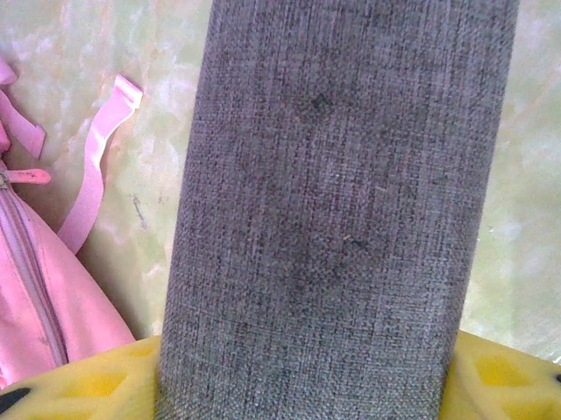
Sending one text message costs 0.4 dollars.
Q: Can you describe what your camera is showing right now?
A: I see a long grey woven-fabric object between my yellow gripper fingers, with part of a pink zipped bag and its straps on a pale green marbled surface.
Q: What is the depth value of the point at (x=237, y=175)? I need it in inches.
A: Maybe 2.6 inches.
Q: Say the depth of the grey woven case at (x=342, y=193). I need it in inches.
A: It's 2.5 inches away.
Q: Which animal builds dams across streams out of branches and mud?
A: Beavers build dams out of branches and mud.
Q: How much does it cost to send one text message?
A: 0.4 dollars
Q: The grey woven case at (x=342, y=193) is how far from the point at (x=275, y=326)? I need it in inches.
A: 1.1 inches or so.
Q: Give me the range from the camera to the point at (x=128, y=305). I need it in inches.
A: Roughly 9.9 inches.
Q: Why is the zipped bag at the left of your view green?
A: It isn't green; it's pink.
